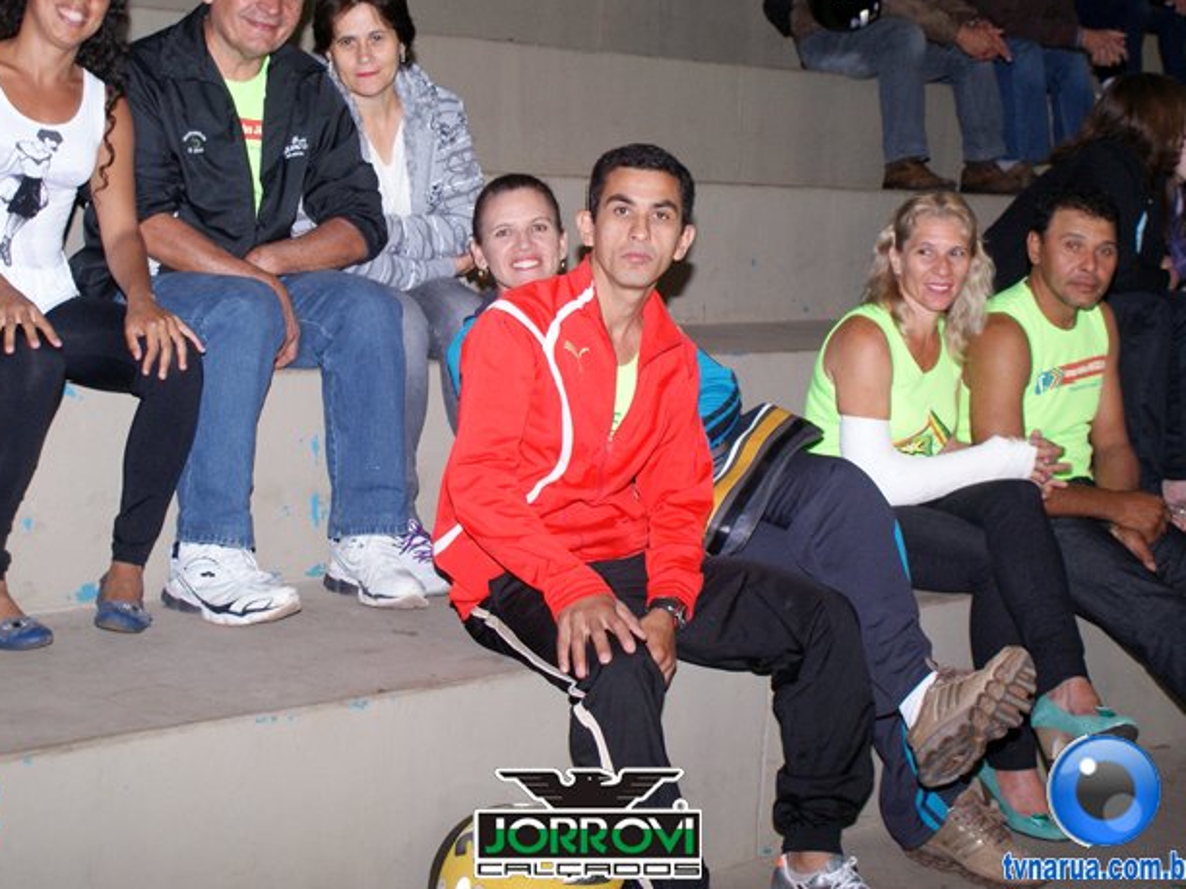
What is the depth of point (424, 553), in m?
3.628
